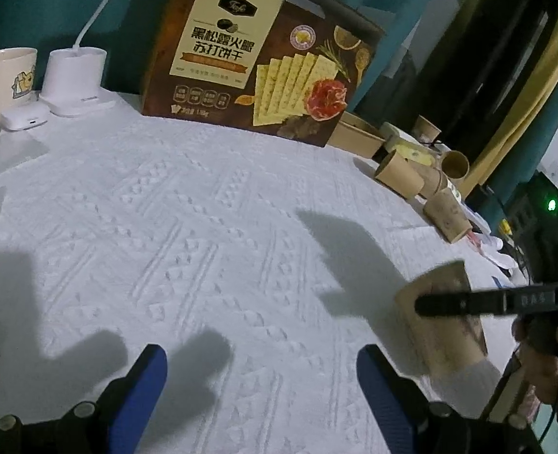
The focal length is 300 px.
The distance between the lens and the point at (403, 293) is 23.3 centimetres.
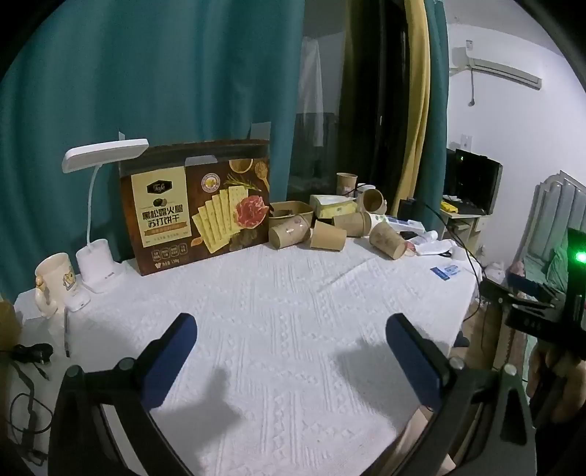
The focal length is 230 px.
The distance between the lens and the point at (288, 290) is 41.3 centimetres.
